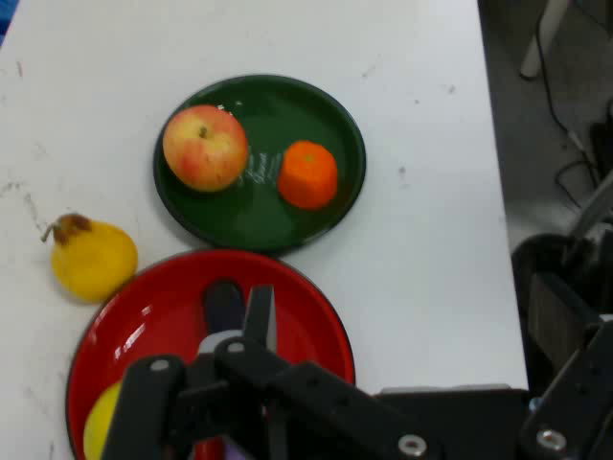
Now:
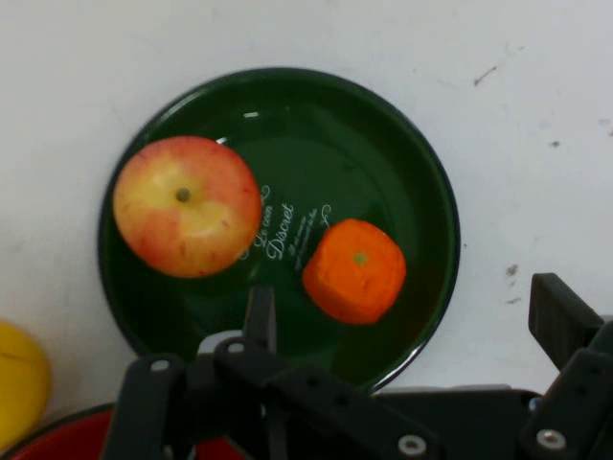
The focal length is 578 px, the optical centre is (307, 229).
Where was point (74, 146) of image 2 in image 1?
[126, 139]
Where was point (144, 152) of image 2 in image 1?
[178, 115]
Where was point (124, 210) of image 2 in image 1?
[170, 143]
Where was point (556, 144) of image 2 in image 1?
[417, 102]
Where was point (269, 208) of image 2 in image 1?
[252, 156]
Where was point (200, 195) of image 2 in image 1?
[213, 131]
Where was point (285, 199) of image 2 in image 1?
[261, 150]
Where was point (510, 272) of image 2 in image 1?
[400, 171]
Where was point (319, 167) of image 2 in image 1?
[278, 130]
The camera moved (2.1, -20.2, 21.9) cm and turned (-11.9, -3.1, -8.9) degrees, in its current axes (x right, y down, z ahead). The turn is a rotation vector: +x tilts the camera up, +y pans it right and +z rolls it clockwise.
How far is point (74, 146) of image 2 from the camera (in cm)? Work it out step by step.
Same point in image 1: (126, 139)
Lens distortion: small
With the camera's turn undone = (126, 139) rotated by (11.9, 3.1, 8.9) degrees = (176, -14)
Parallax in y = -14 - 146 = -160 px
Pixels from centre = -14 - 229 = -243 px
Depth = (focal length * move down - pixels from centre * move ahead) / parallax = (578 * (-20.2) - (-243) * 21.9) / (-160) = (-11675.6 - (-5321.7)) / (-160) = -6353.9 / (-160) = 39.7 cm
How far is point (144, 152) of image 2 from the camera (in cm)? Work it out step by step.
Same point in image 1: (178, 115)
Lens distortion: small
With the camera's turn undone = (178, 115) rotated by (11.9, 3.1, 8.9) degrees = (233, -33)
Parallax in y = -33 - 152 = -185 px
Pixels from centre = -33 - 229 = -262 px
Depth = (focal length * move down - pixels from centre * move ahead) / parallax = (578 * (-20.2) - (-262) * 21.9) / (-185) = (-11675.6 - (-5737.8)) / (-185) = -5937.8 / (-185) = 32.1 cm
